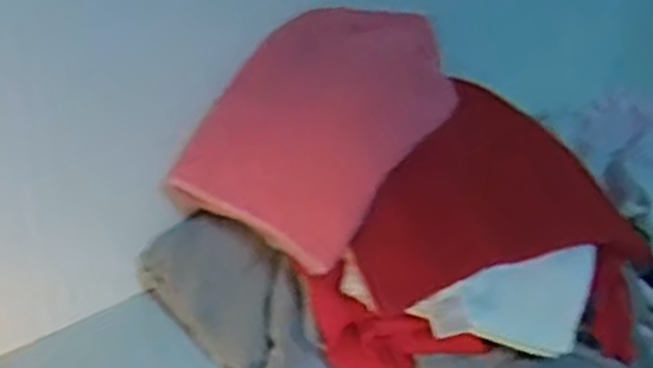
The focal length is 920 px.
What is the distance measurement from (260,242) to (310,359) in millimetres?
106

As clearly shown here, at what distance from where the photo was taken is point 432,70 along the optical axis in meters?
0.77

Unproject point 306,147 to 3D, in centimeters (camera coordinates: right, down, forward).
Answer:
(-1.5, -2.8, 72.1)

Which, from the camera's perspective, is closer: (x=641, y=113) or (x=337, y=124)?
(x=337, y=124)

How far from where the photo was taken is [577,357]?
0.72 meters

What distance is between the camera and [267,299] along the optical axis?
753 mm

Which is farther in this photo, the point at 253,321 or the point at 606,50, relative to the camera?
the point at 606,50

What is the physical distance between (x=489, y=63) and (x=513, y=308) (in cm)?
48.8

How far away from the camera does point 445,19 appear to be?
3.743ft

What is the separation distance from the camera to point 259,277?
761 mm

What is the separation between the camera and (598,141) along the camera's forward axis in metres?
1.03

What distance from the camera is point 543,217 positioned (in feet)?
2.41

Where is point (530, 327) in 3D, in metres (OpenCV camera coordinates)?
(0.156, 0.109, 0.703)

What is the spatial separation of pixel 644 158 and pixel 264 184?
48.5 cm

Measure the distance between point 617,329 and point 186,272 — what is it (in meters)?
0.35

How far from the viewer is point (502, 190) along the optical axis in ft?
2.40

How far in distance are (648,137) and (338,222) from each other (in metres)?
0.47

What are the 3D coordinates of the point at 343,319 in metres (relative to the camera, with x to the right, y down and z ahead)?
(0.014, 0.109, 0.738)

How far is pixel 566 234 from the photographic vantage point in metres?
0.74

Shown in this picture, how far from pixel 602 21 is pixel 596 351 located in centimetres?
39.6
